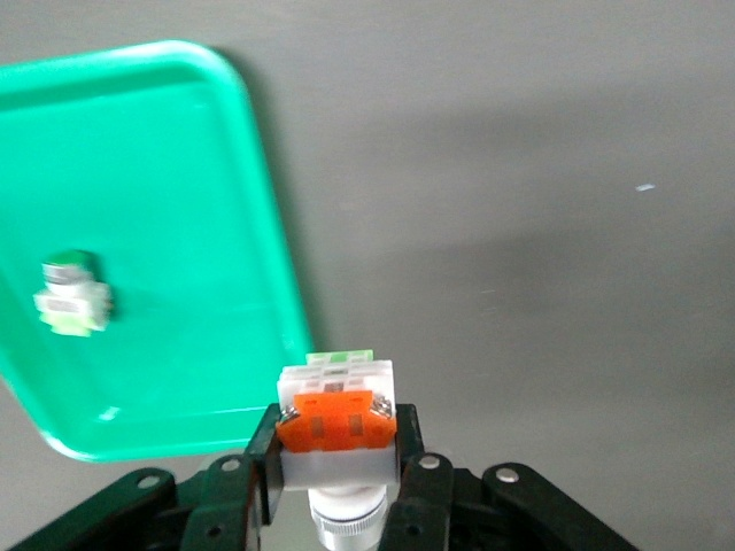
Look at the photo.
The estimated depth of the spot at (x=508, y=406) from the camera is 42 cm.
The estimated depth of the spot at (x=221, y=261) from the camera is 35 cm.
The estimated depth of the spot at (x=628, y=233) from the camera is 33 cm.
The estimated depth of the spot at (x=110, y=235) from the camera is 34 cm.
